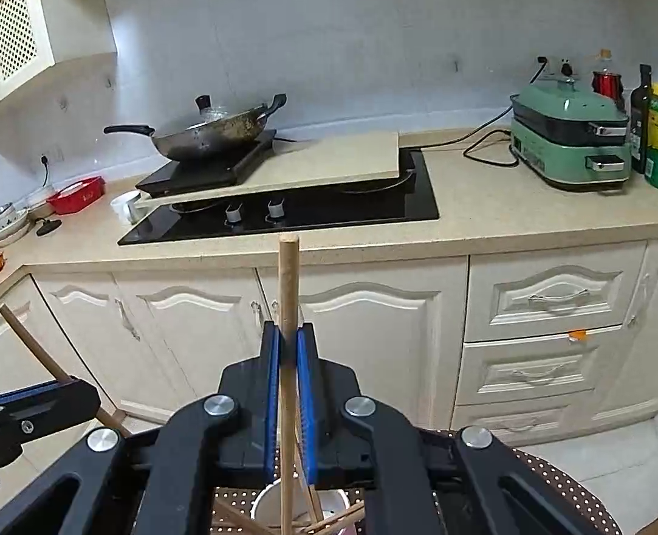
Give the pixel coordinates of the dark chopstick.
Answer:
(34, 343)

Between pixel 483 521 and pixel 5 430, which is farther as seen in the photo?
pixel 5 430

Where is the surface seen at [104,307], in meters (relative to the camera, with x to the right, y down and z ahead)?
(-0.606, 0.120, 0.886)

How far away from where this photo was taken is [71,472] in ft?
0.17

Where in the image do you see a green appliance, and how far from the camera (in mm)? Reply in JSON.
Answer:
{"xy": [569, 135], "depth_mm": 603}

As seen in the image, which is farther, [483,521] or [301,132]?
[301,132]

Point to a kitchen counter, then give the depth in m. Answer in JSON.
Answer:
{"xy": [499, 214], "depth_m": 0.646}

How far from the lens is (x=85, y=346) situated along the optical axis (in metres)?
1.03

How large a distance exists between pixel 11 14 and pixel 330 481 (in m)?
1.44

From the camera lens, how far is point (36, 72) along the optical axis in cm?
77.2

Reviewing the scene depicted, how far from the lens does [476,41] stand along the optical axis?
87.1 cm

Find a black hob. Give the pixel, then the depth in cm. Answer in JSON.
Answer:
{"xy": [286, 209], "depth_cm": 80.6}

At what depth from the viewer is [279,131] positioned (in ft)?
3.69

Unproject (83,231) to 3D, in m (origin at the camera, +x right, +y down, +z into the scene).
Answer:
(-0.762, -0.103, 0.986)

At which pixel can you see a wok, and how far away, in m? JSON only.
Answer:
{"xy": [213, 135], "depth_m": 0.789}

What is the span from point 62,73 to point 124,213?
2.061ft

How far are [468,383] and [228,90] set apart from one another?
1.09 m

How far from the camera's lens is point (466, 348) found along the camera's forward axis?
0.75 metres

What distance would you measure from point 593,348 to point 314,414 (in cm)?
89.2

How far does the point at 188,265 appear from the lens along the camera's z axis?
0.73 metres

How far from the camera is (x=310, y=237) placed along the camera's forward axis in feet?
2.29

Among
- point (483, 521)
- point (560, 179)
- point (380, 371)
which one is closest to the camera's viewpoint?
point (483, 521)
